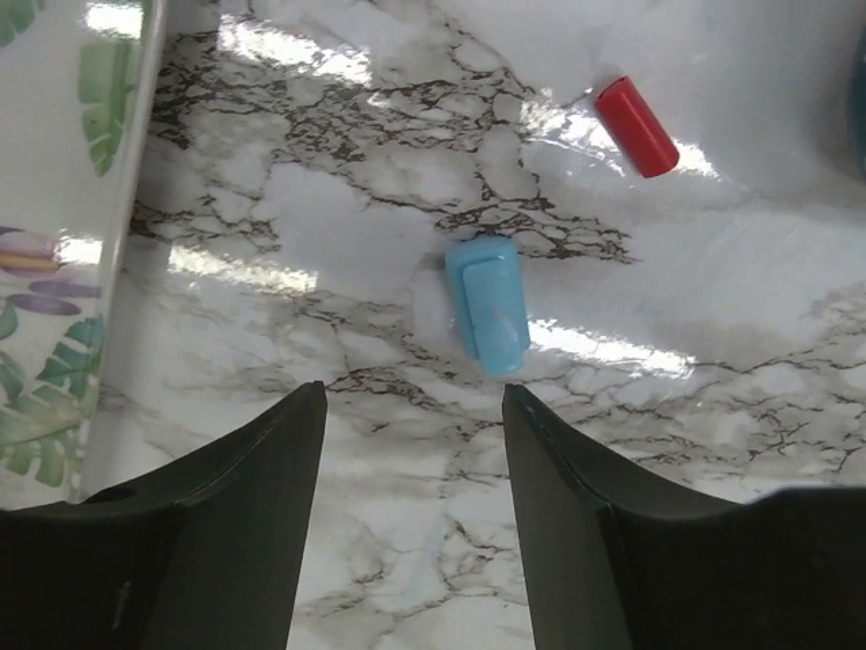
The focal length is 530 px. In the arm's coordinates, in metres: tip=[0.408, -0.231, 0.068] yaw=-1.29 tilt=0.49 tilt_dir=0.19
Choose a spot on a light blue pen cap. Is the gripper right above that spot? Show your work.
Light blue pen cap: pixel (482, 267)
Going straight down, the gripper lands at: (412, 331)
Error right in the picture ≈ 0.023 m
Error up in the picture ≈ 0.028 m
Picture right, in the arm's axes = (cos(yaw), sin(yaw)) = (cos(-1.29), sin(-1.29)) = (0.277, -0.961)
Picture up, in the arm's axes = (-sin(yaw), cos(yaw)) = (0.961, 0.277)
Move = error right × picture right + error up × picture up = 0.023 × (0.277, -0.961) + 0.028 × (0.961, 0.277) = (0.033, -0.014) m
Goal = tip + move = (0.408, -0.231) + (0.033, -0.014) = (0.441, -0.245) m
Distance to move = √(0.033² + (-0.014)²) = 0.036 m
Lined up (within 0.02 m)? 0.036 ≥ 0.02, so no
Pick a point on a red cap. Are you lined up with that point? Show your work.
Red cap: pixel (629, 121)
Going straight down, the gripper lands at: (412, 331)
Error right in the picture ≈ 0.069 m
Error up in the picture ≈ 0.072 m
Picture right, in the arm's axes = (cos(yaw), sin(yaw)) = (cos(-1.29), sin(-1.29)) = (0.277, -0.961)
Picture up, in the arm's axes = (-sin(yaw), cos(yaw)) = (0.961, 0.277)
Move = error right × picture right + error up × picture up = 0.069 × (0.277, -0.961) + 0.072 × (0.961, 0.277) = (0.088, -0.046) m
Goal = tip + move = (0.408, -0.231) + (0.088, -0.046) = (0.496, -0.277) m
Distance to move = √(0.088² + (-0.046)²) = 0.099 m
Lined up (within 0.02 m)? 0.099 ≥ 0.02, so no
